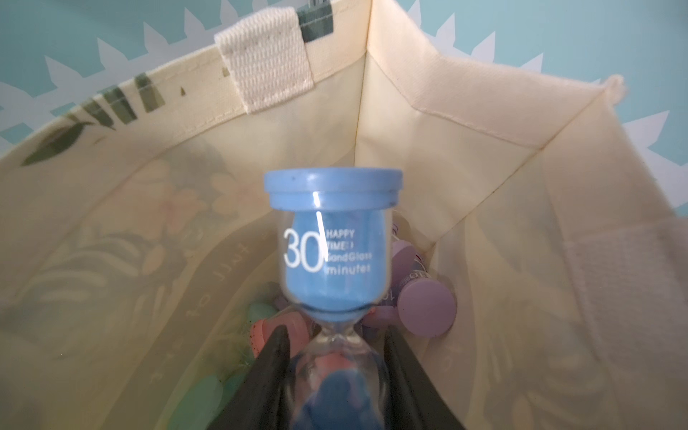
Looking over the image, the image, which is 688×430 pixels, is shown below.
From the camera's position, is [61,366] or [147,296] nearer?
[61,366]

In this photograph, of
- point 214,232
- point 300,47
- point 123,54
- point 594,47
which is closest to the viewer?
point 300,47

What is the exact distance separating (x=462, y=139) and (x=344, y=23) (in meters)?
0.084

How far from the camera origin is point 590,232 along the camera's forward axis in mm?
82

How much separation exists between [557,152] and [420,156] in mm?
74

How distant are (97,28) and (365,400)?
0.487 meters

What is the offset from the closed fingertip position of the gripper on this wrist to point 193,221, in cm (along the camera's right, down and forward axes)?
(-8.7, -4.3, 4.8)

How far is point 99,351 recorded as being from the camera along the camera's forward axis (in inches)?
4.61

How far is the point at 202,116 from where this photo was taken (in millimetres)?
115

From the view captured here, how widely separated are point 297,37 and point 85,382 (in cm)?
18.4

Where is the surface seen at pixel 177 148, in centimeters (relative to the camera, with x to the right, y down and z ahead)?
(-7.7, -2.7, 11.6)

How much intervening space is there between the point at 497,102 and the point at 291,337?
0.182 metres

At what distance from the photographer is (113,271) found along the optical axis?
0.116m

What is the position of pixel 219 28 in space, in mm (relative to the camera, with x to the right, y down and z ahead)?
(-199, -280, 401)

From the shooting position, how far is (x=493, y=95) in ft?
0.349

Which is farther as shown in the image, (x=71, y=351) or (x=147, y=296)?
(x=147, y=296)

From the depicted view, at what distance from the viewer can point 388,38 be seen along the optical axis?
0.126 m

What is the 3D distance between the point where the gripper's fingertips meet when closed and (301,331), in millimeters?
93

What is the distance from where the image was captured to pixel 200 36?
1.283 feet

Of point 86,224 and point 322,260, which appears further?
point 86,224

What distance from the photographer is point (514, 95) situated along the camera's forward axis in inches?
3.99

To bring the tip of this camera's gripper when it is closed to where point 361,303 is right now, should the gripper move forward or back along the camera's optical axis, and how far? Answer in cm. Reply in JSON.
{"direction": "back", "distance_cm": 2.0}

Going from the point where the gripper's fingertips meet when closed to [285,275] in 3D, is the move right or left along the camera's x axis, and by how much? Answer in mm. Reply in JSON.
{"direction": "left", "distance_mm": 18}

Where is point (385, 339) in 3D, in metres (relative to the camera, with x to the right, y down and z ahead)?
(0.015, 0.040, 0.079)

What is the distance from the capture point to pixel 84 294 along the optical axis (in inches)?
4.22

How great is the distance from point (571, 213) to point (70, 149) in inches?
7.33

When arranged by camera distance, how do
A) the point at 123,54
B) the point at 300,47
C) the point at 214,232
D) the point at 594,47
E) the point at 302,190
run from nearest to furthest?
the point at 302,190 < the point at 300,47 < the point at 214,232 < the point at 594,47 < the point at 123,54
